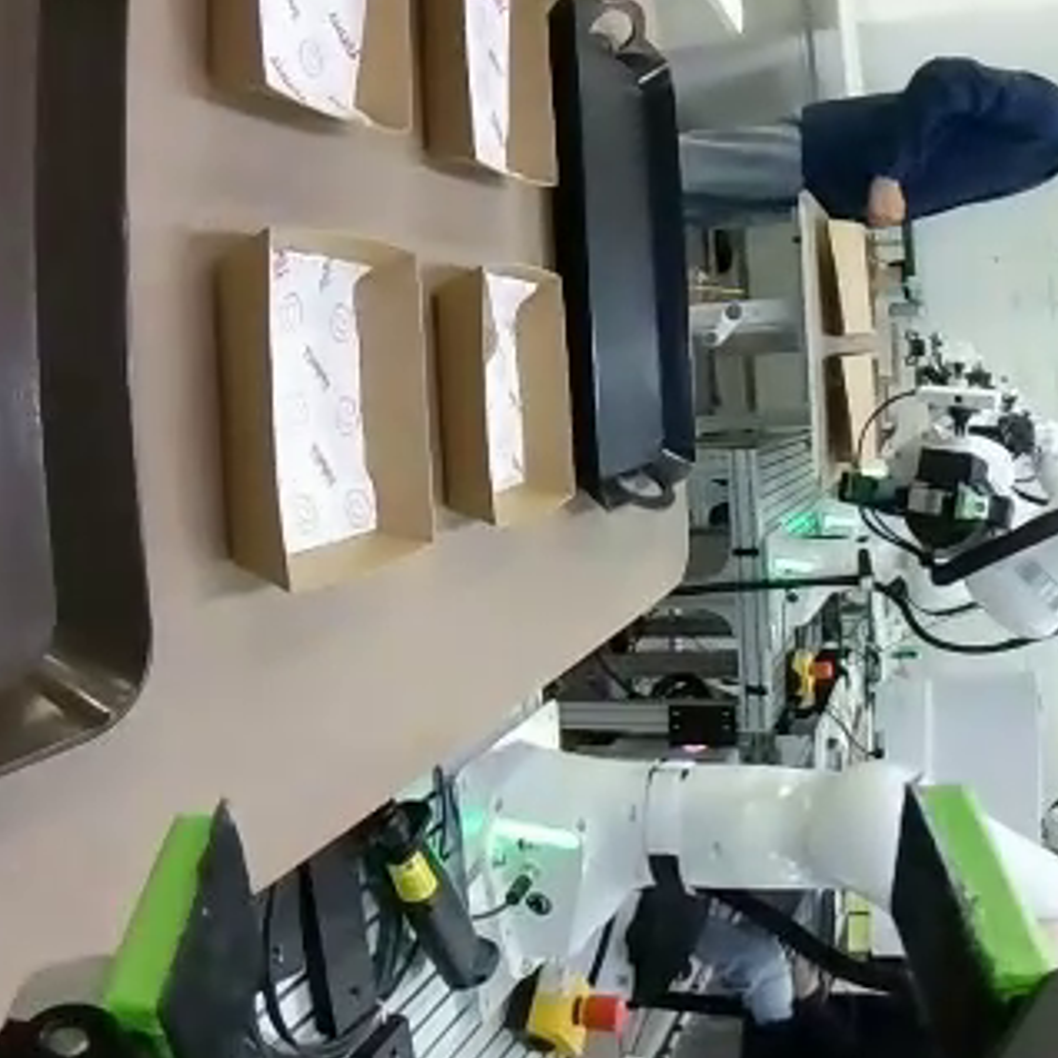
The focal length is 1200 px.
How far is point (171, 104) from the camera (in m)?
0.434
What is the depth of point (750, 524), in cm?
264.9
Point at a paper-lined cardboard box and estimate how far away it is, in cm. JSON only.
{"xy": [271, 331], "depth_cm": 45.7}
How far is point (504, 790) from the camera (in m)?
1.036
